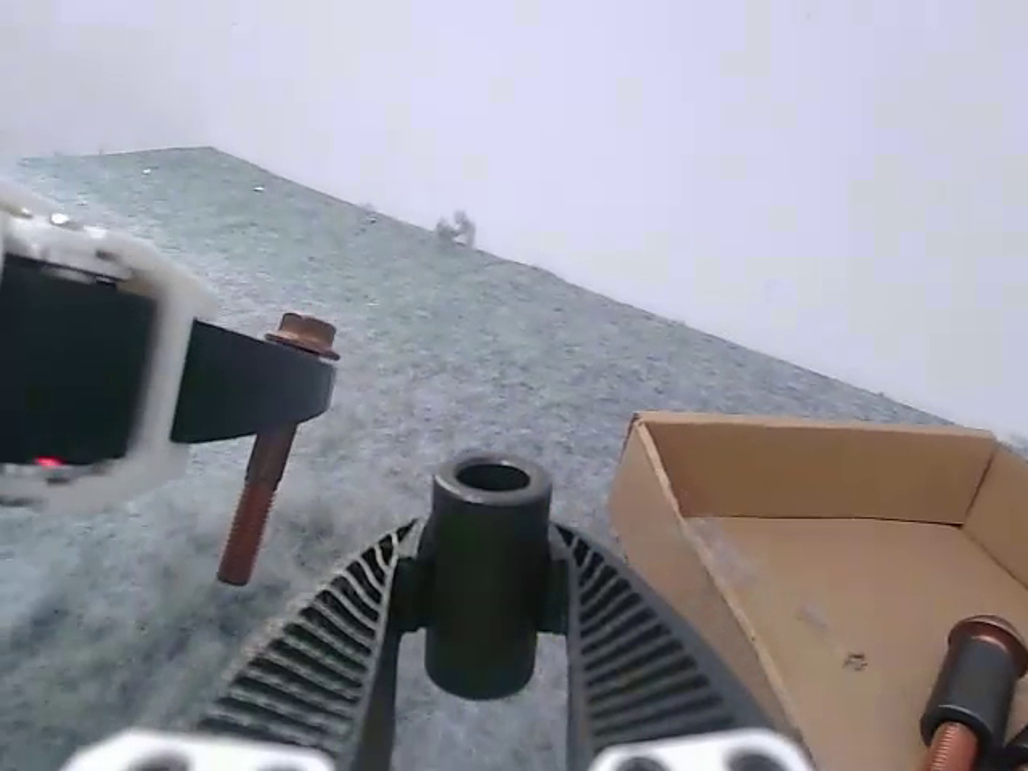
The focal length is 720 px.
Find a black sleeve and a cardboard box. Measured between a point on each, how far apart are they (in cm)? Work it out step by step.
Black sleeve: at (482, 607), depth: about 11.2 cm
Cardboard box: at (803, 469), depth: about 25.3 cm
Difference across the image: about 10.3 cm
Depth difference = 25.3 - 11.2 = 14.1 cm
Total distance = sqrt(difference across the image^2 + depth difference^2) = sqrt(10.3^2 + 14.1^2) = 17.5 cm
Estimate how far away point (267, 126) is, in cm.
57.3
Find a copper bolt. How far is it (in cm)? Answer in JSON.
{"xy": [254, 490], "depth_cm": 17.6}
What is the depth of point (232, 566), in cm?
17.8
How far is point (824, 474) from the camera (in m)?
0.256
